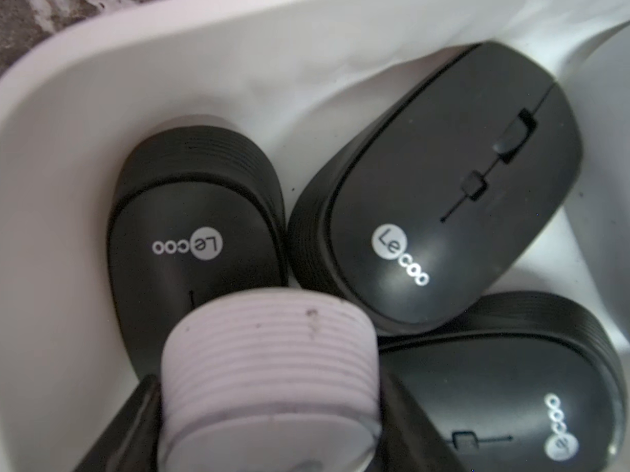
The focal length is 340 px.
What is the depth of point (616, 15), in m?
0.103
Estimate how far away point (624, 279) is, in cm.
10.2
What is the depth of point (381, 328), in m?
0.099
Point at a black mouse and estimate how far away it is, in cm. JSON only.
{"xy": [417, 216], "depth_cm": 9.5}
